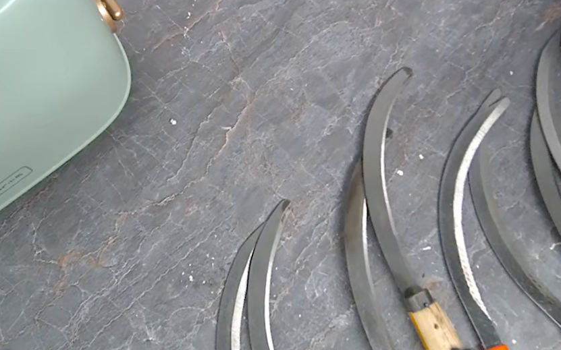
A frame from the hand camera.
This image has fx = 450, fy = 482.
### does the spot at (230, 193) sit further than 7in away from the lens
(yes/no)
Yes.

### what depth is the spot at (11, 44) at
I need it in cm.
Approx. 20.8cm.

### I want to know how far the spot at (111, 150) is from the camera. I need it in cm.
Approx. 34.3cm.

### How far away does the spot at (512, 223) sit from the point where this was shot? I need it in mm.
Approx. 350mm.

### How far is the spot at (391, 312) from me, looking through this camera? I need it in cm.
Approx. 33.0cm.

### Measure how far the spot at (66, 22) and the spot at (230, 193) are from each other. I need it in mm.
Approx. 164mm.

